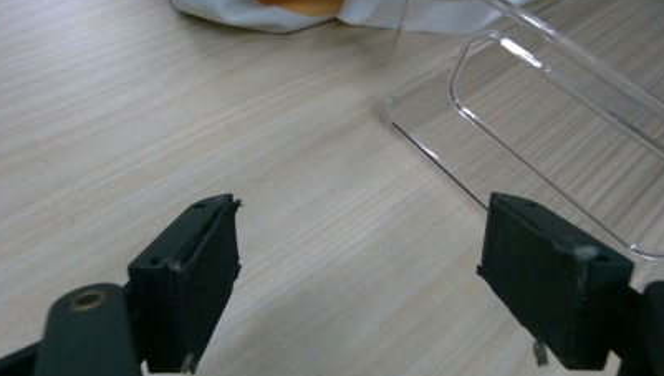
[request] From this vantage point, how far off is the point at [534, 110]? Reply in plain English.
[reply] Around 7.6 in.
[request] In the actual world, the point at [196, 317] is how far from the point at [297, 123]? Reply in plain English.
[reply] Around 4.7 in.
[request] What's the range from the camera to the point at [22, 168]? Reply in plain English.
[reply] Approximately 5.9 in.
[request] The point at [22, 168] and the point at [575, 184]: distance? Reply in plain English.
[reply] Around 9.7 in.
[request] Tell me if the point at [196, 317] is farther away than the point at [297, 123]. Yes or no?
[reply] no
